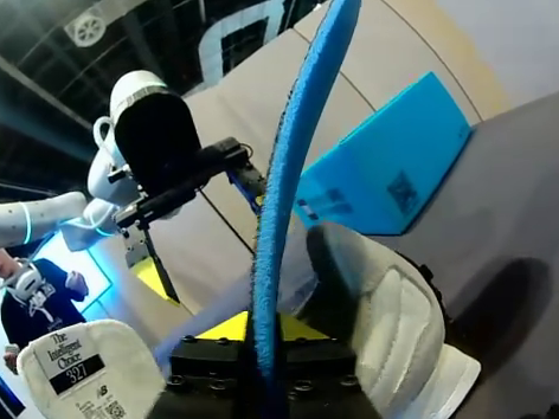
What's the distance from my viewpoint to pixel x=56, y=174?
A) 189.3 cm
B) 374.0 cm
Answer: B
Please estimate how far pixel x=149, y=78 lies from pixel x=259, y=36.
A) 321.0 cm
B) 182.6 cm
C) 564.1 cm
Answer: C
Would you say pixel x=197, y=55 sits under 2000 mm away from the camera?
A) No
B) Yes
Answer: A
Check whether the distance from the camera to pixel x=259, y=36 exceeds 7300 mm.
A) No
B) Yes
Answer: A
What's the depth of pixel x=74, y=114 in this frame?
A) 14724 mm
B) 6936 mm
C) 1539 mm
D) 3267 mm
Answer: D
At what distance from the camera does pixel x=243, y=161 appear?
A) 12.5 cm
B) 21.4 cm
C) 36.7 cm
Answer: B
